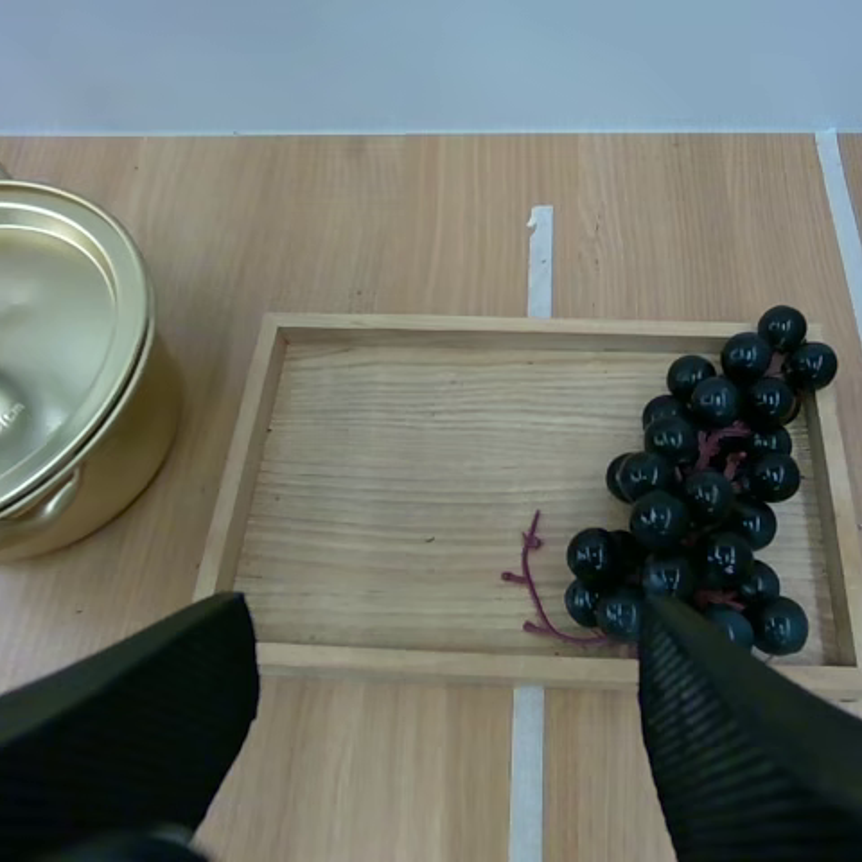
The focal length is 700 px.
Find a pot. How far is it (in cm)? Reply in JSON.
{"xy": [36, 395], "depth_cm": 25.7}
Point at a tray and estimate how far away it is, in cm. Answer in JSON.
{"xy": [395, 494], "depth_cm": 30.3}
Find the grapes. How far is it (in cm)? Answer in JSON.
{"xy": [710, 485], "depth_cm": 24.8}
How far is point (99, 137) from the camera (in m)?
0.42
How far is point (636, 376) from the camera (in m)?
0.33
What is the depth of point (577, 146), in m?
0.40
